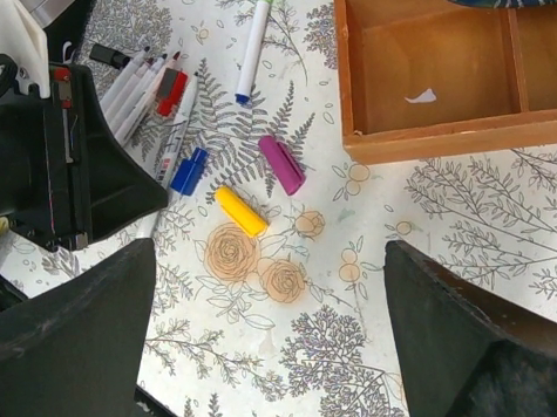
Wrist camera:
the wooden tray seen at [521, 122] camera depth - 23.8 centimeters
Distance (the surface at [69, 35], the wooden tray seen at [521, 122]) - 33.4 centimeters
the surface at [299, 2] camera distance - 33.9 centimeters
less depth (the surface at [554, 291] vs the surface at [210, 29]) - The surface at [554, 291]
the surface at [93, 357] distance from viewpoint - 9.9 centimeters
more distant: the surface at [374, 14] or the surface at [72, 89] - The surface at [374, 14]
